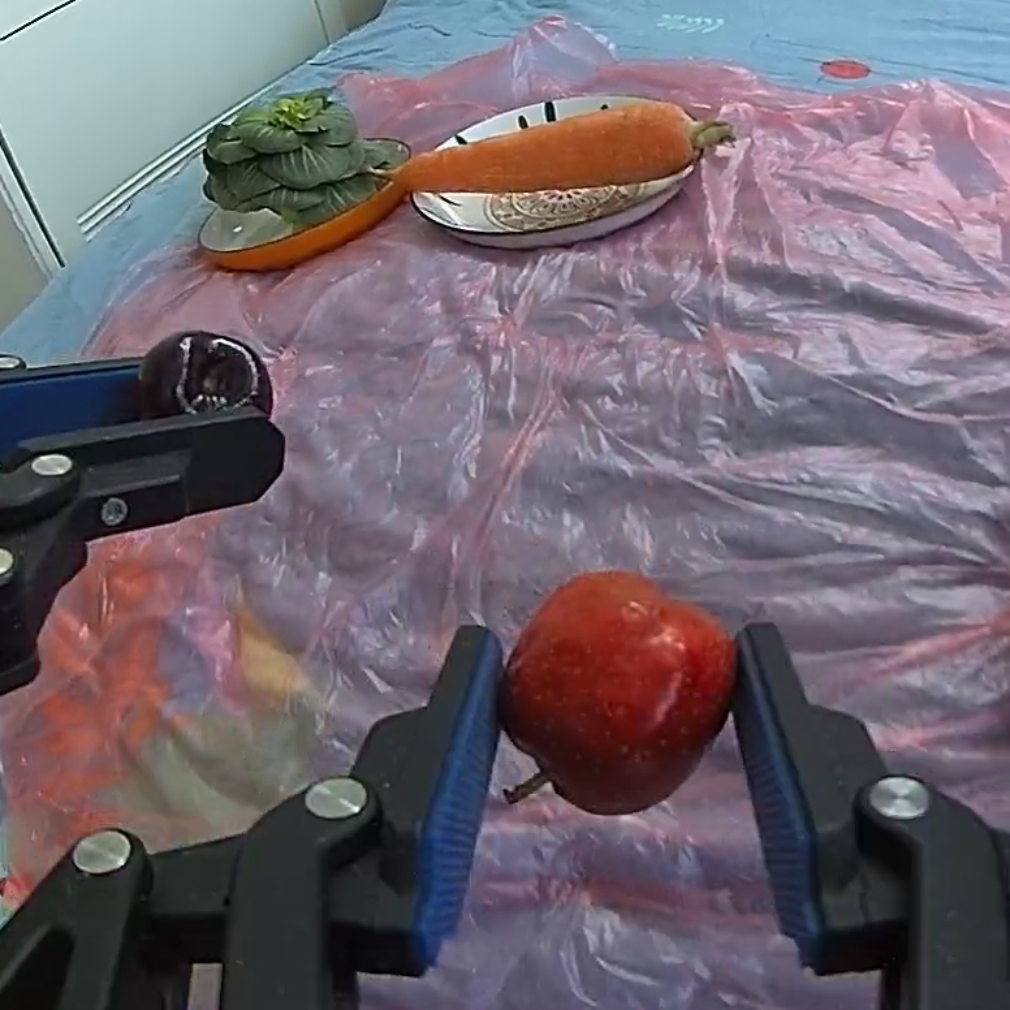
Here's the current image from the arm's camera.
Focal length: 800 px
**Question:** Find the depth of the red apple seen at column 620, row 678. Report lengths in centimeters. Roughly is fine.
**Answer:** Roughly 10 cm from the viewpoint.

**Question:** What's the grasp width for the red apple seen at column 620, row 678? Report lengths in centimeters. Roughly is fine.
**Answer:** Somewhere near 3 cm.

